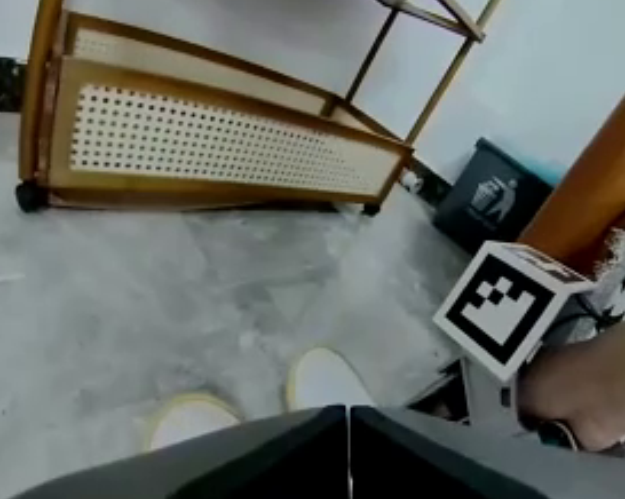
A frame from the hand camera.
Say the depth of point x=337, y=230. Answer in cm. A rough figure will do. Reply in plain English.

Point x=337, y=230 has a depth from the camera of 69 centimeters.

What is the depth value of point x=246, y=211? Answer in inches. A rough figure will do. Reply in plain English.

Seen from the camera, point x=246, y=211 lies at a depth of 23 inches.

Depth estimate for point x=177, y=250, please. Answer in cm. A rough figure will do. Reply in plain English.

The z-distance from the camera to point x=177, y=250 is 44 centimeters.

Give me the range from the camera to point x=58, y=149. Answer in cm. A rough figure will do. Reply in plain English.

The estimated depth of point x=58, y=149 from the camera is 33 centimeters.

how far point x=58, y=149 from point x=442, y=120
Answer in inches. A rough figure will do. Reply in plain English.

The Euclidean distance from point x=58, y=149 to point x=442, y=120 measures 45 inches.

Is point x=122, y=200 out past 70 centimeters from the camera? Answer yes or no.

no

